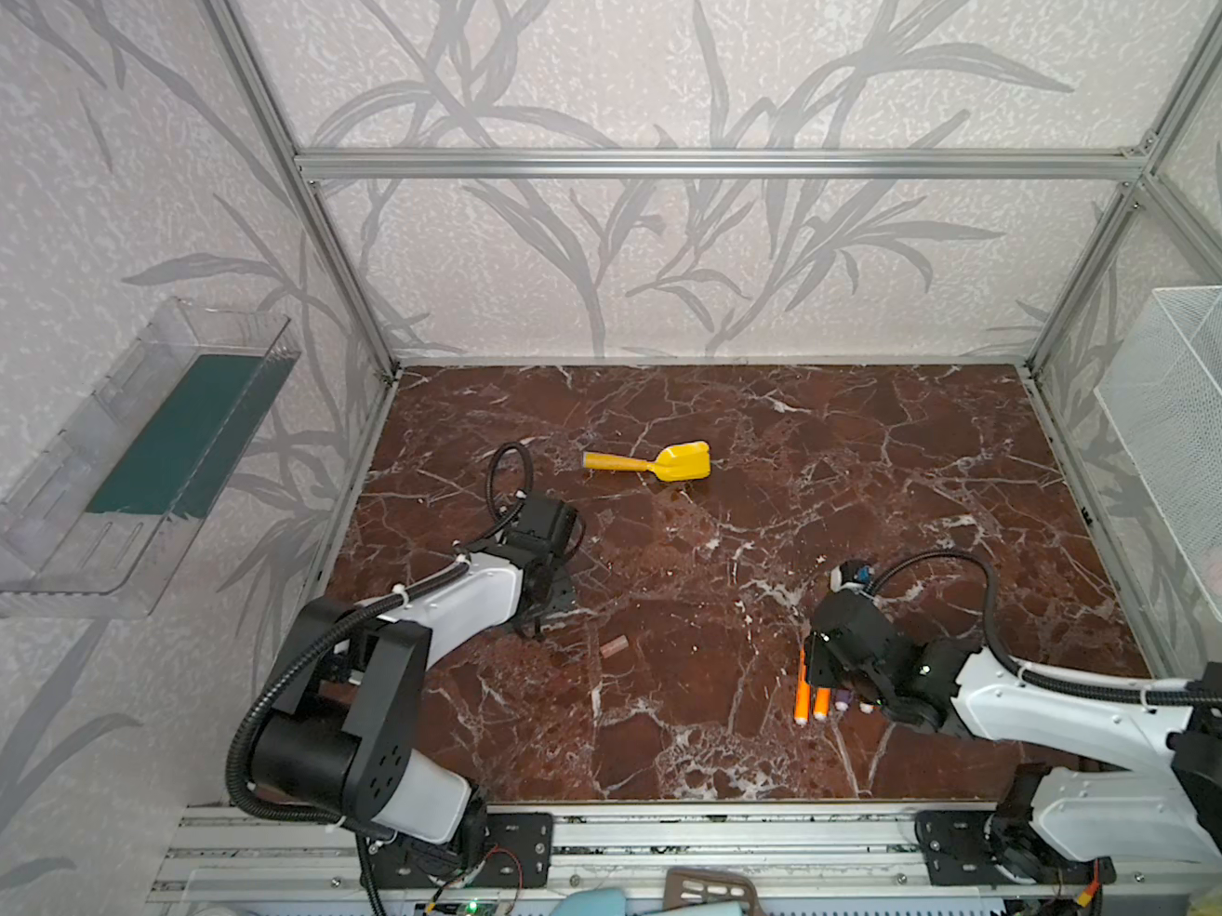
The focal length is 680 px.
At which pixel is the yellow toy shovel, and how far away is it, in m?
(683, 460), 1.102 m
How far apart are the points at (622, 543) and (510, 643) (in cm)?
20.7
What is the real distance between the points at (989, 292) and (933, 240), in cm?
16.3
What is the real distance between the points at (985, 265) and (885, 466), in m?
0.378
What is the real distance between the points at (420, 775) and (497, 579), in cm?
16.7
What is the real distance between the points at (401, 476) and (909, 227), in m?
0.894
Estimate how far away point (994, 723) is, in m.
0.583
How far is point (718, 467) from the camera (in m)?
1.090
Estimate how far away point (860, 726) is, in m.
0.841
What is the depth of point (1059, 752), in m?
0.548
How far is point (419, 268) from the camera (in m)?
1.124
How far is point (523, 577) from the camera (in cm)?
66.9
